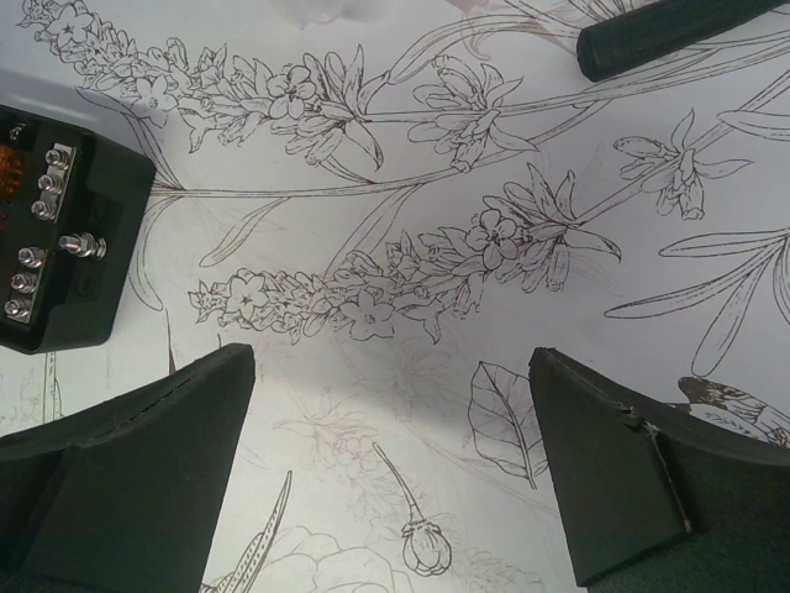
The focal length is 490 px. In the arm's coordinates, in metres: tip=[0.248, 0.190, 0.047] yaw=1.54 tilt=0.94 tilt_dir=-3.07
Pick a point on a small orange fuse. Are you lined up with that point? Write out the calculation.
Small orange fuse: at (9, 157)
Spot straight below the gripper: (399, 351)
Gap right in the picture ≈ -0.140 m
Gap up in the picture ≈ 0.072 m
Picture right, in the arm's axes = (cos(yaw), sin(yaw)) = (cos(1.54), sin(1.54)) = (0.031, 1.000)
Picture up, in the arm's axes = (-sin(yaw), cos(yaw)) = (-1.000, 0.031)
Move = gap right * picture right + gap up * picture up = -0.140 * (0.031, 1.000) + 0.072 * (-1.000, 0.031) = (-0.076, -0.138) m
Target = tip + move = (0.248, 0.190) + (-0.076, -0.138) = (0.172, 0.052) m
Distance to move = sqrt((-0.076)^2 + (-0.138)^2) = 0.158 m
Lined up (within 0.02 m)? 0.158 >= 0.02, so no
